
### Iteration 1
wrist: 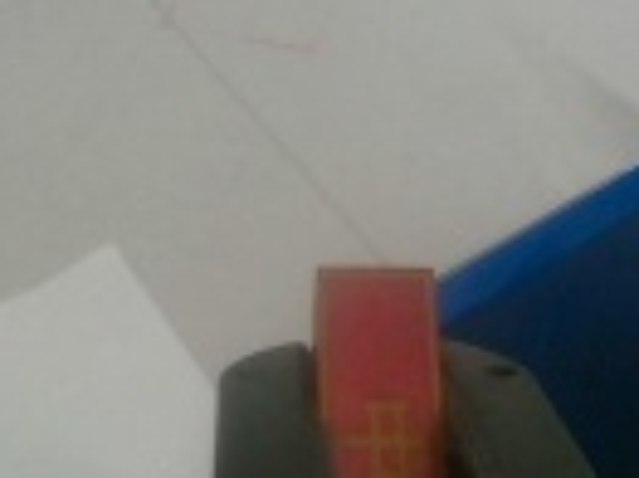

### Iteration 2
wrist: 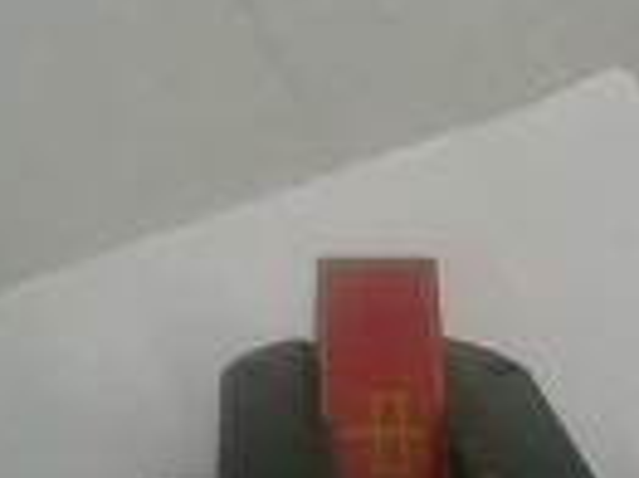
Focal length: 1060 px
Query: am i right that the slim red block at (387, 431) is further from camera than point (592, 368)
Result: no
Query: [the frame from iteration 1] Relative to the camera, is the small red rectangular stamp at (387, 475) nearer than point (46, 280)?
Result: yes
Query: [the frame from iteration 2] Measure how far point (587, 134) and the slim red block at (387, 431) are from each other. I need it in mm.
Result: 78 millimeters
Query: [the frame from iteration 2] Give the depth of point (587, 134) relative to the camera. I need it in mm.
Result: 154 millimeters
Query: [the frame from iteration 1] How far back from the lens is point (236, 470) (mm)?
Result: 82 millimeters
